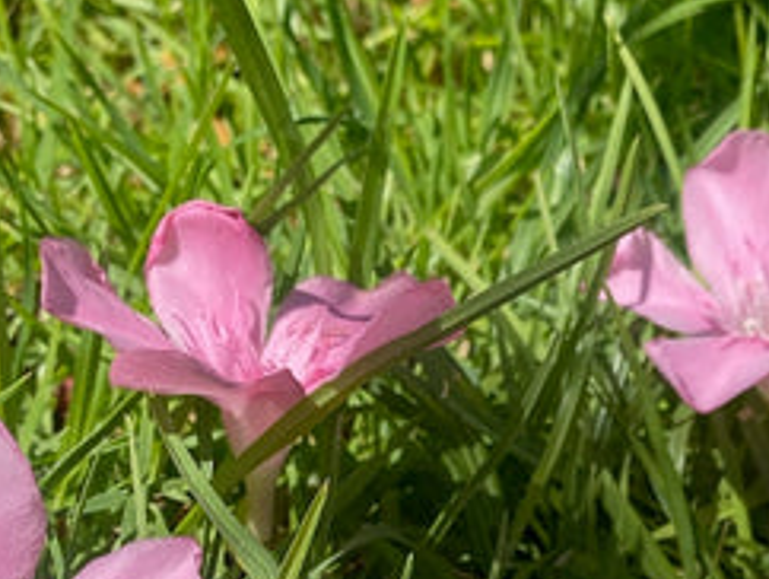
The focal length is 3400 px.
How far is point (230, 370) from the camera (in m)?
0.408
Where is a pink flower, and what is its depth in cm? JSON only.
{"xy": [230, 319], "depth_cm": 41.3}
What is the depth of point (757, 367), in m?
0.445
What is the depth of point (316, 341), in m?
0.417
